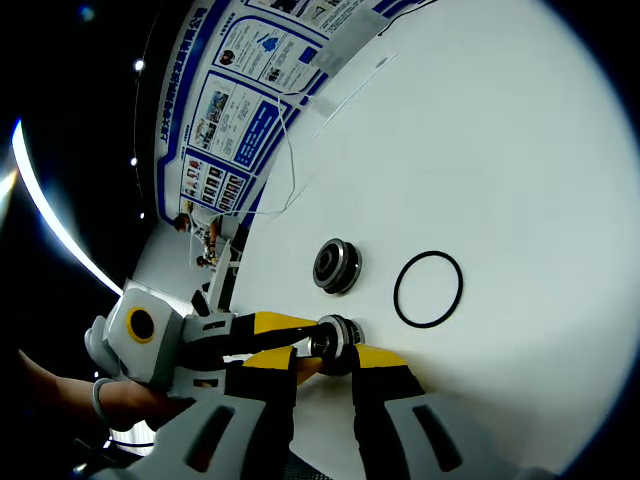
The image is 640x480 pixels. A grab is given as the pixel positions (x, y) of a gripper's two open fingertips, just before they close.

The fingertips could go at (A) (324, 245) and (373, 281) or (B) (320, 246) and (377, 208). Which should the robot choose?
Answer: A

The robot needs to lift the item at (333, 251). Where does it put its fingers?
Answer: [[325, 305], [355, 232]]

